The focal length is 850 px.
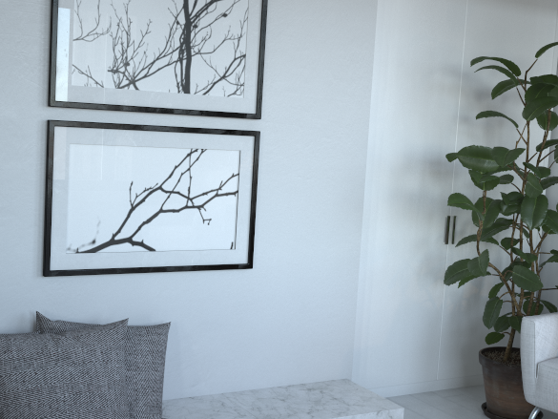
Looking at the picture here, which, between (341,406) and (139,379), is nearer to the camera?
(139,379)

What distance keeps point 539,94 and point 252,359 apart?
5.09 ft

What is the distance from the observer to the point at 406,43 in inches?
142

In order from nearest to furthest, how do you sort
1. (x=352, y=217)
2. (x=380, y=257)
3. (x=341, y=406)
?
(x=341, y=406) < (x=352, y=217) < (x=380, y=257)

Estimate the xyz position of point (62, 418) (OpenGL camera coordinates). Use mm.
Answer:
(-654, -631, -2548)

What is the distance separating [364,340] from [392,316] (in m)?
0.17

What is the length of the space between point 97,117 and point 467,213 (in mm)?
1829

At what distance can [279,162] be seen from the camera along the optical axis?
3.24 meters

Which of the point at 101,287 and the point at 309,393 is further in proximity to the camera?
the point at 309,393

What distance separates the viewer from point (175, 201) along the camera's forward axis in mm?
3028

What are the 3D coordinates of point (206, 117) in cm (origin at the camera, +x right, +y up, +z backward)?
(-26, 33, -307)

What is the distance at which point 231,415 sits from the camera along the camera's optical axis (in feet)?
9.83

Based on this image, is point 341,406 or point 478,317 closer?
point 341,406

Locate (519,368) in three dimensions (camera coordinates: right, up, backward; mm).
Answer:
(985, -653, -3464)

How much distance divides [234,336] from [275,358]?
215 mm

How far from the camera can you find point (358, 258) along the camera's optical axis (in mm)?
3481

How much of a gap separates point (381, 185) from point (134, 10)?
4.35 ft

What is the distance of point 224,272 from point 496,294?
1.31m

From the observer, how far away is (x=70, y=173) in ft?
9.28

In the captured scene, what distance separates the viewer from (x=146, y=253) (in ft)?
9.83

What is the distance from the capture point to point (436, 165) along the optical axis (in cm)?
376

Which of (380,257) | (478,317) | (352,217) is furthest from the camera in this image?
(478,317)

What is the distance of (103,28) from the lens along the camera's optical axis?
111 inches
